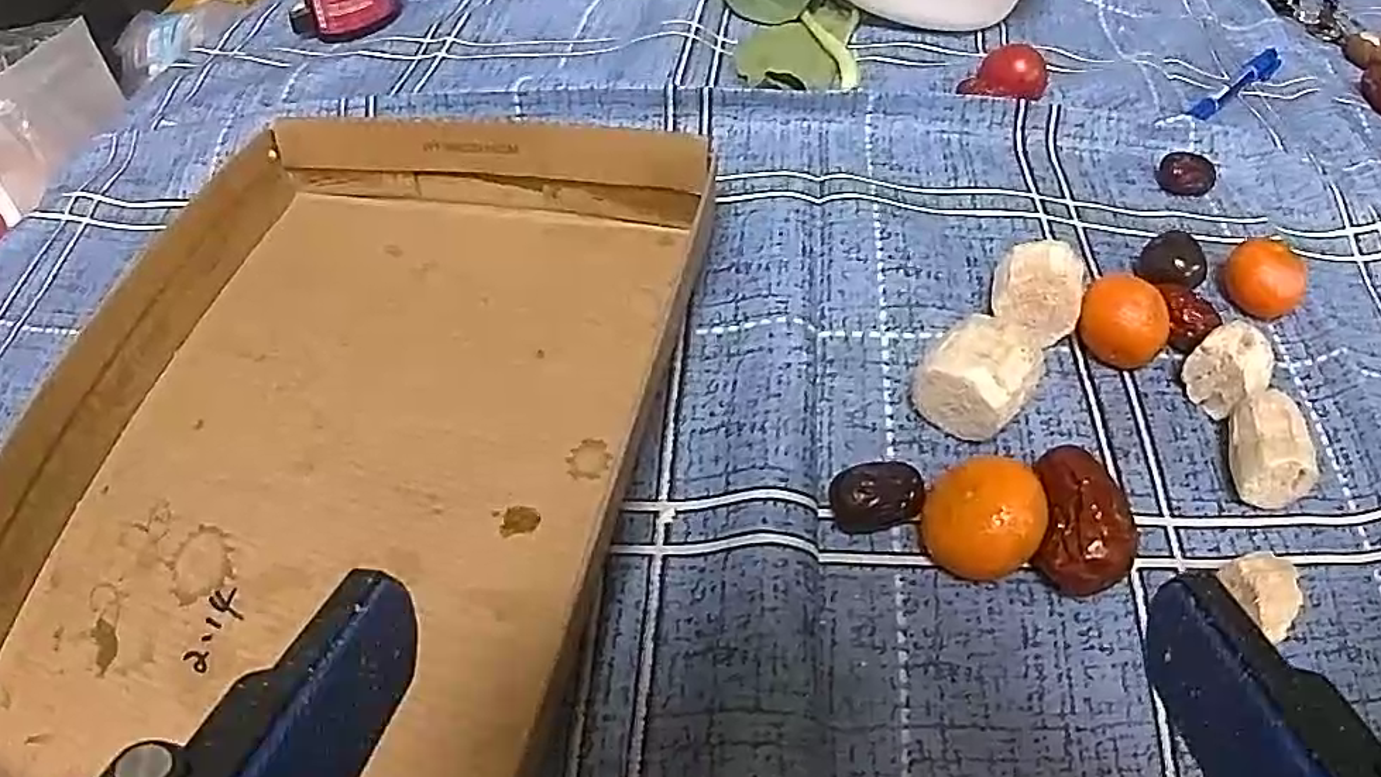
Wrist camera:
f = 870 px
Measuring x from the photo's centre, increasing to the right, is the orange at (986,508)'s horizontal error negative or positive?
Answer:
positive
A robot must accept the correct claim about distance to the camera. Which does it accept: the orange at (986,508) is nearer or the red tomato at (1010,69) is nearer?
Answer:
the orange is nearer
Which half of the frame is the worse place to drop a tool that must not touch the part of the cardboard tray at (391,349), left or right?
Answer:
left
